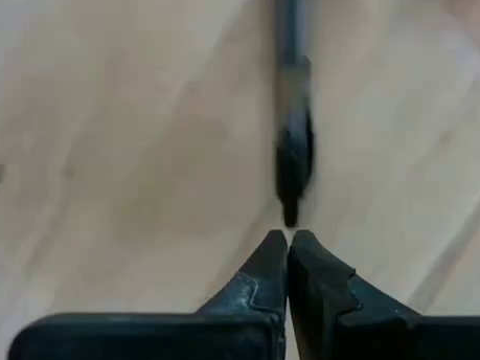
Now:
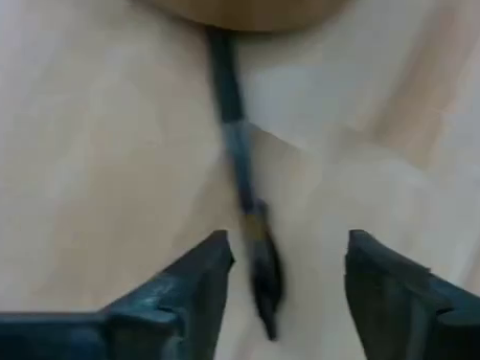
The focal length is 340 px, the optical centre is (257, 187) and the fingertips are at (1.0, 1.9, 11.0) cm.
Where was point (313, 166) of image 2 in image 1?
[369, 33]
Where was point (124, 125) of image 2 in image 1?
out of view
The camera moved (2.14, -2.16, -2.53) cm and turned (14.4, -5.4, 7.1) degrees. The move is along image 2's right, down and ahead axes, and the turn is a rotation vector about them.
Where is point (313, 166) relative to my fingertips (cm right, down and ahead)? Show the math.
Same point in image 1: (369, 33)
Lens distortion: small
Corrected for the turn = (369, 33) rotated by (-14.4, 5.4, -7.1) degrees = (381, 110)
Parallax in x = 381 − 313 = 68 px
Pixels from centre = 381 − 257 = 124 px
Depth = (focal length × move right − pixels from centre × move ahead) ÷ parallax = (340 × 2.14 − 124 × (-2.53)) ÷ 68 = (727.6 − (-313.72)) ÷ 68 = 1041.32 ÷ 68 = 15.3 cm
Right of the camera = (x − centre x) × depth ÷ focal length = (313 − 257) × 15.3 ÷ 340 = 2.5 cm
Down from the camera = (y − centre y) × depth ÷ focal length = (166 − 187) × 15.3 ÷ 340 = -0.9 cm
Offset = (right, down, depth) − fingertips = (2.5, -0.9, 15.3) − (1.0, 1.9, 11.0) = (1.5, -2.8, 4.3) cm
Between the fingers? no
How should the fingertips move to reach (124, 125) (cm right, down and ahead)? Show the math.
Same point in image 1: out of view, so can't triangulate
Depth ≈ 13.2 cm
Right of the camera = (x − centre x) × depth ÷ focal length = (124 − 257) × 13.2 ÷ 340 = -5.2 cm
Down from the camera = (y − centre y) × depth ÷ focal length = (125 − 187) × 13.2 ÷ 340 = -2.4 cm
Offset = (right, down, depth) − fingertips = (-5.2, -2.4, 13.2) − (1.0, 1.9, 11.0) = (-6.2, -4.3, 2.2) cm
Between the fingers? no
